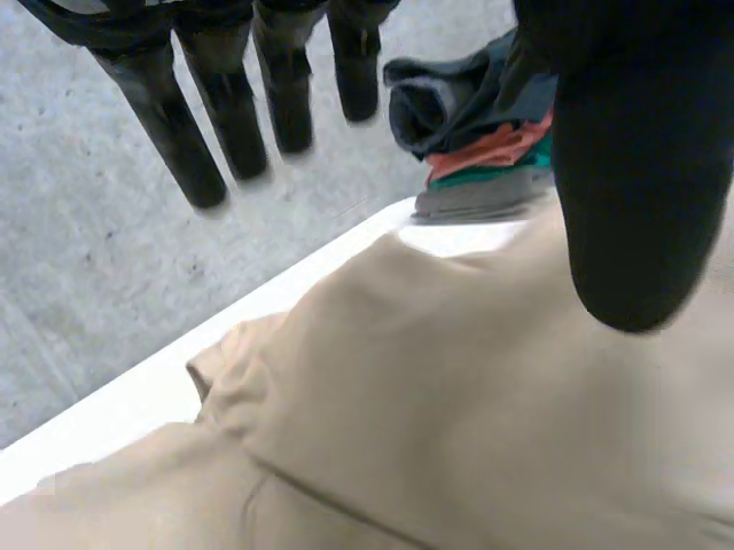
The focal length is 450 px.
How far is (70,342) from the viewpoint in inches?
21.89

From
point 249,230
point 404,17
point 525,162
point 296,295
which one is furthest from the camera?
point 404,17

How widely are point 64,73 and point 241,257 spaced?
32.3 centimetres

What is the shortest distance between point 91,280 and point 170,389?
0.686 feet

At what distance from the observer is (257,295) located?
26.98 inches

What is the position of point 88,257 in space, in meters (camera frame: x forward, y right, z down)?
(0.569, -0.356, -0.028)

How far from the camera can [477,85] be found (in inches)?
18.98

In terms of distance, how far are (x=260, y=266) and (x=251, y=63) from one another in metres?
0.33

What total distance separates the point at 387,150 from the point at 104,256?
564 millimetres

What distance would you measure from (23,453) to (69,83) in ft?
1.44

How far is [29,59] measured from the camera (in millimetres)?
530

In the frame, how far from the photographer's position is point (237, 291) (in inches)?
27.76

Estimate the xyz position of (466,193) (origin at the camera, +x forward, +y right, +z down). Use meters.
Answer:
(0.565, 0.123, -0.108)

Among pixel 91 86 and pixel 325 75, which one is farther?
pixel 325 75

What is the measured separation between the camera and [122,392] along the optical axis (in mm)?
527

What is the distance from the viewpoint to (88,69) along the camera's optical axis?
22.46 inches

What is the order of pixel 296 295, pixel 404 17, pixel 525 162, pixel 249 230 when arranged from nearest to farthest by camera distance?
pixel 525 162 → pixel 296 295 → pixel 249 230 → pixel 404 17

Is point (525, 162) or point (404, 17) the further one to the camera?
point (404, 17)

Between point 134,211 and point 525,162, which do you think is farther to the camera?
point 134,211

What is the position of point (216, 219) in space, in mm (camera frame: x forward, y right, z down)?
(683, -231, -90)

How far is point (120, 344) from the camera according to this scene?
1.949 ft

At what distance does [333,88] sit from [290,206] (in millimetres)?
245

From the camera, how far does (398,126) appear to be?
58.3 centimetres
